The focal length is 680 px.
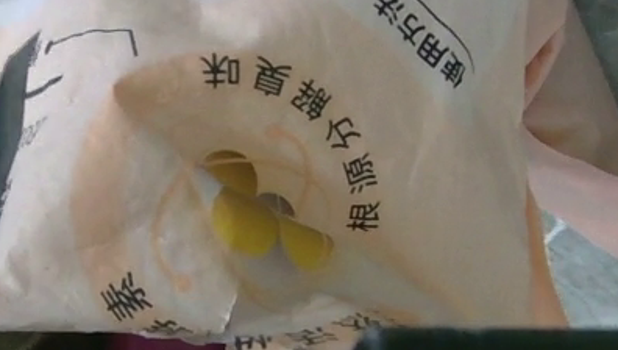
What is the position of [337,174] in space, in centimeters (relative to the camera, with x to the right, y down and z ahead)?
(0.3, 0.0, 8.8)

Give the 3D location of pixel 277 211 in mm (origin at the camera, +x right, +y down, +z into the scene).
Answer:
(-4, 5, 86)

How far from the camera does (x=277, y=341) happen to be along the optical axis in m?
0.079

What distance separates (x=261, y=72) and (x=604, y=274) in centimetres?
15.0

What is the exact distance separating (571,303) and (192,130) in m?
0.165

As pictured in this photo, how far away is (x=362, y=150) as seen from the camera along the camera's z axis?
0.090 metres

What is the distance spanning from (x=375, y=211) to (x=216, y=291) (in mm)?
24

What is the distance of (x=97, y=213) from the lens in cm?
7.7

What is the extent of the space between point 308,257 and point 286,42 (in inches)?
1.07

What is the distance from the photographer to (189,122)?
83 mm

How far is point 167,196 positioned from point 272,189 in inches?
0.53

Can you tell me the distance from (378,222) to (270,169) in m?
0.016

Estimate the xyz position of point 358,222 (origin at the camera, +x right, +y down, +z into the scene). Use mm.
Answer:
(6, 6, 89)

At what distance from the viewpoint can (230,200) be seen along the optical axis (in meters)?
0.084

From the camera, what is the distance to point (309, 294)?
0.085 m

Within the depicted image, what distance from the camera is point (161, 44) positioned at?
0.084m

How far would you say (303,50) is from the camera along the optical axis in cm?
8.7

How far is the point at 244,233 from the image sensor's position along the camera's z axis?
3.25 inches
